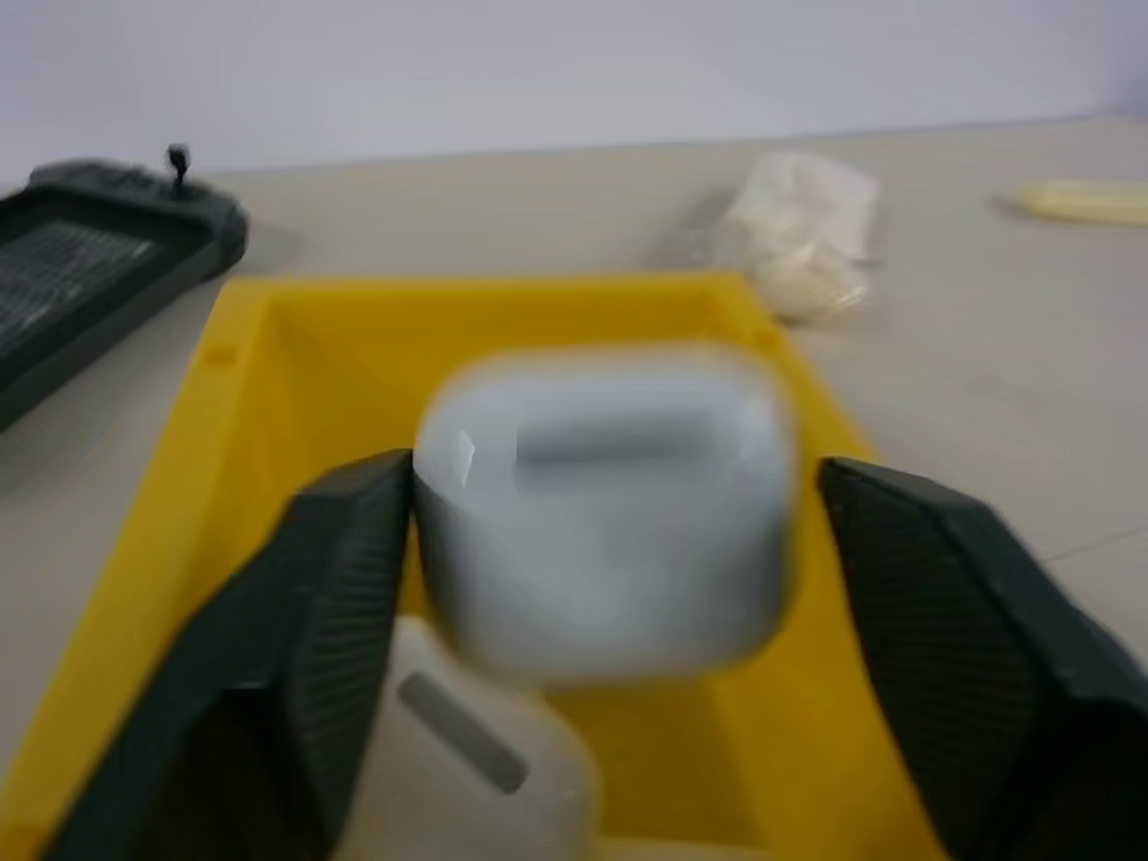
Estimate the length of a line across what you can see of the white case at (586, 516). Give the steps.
Physical size ≈ 4.8 cm
Edges: (424, 531), (796, 497)
Size in the image = √((796 − 424)² + (531 − 497)²) = 374 px
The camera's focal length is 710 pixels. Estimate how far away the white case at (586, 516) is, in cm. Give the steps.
Distance from the camera = focal length × physical size / size in the image = 710 × 4.8 / 374 = 9.1 cm
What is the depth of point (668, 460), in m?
0.09
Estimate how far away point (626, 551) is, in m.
0.09
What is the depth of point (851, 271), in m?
0.35
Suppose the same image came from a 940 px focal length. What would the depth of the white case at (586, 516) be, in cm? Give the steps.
Distance from the camera = focal length × physical size / size in the image = 940 × 4.8 / 374 = 12.1 cm
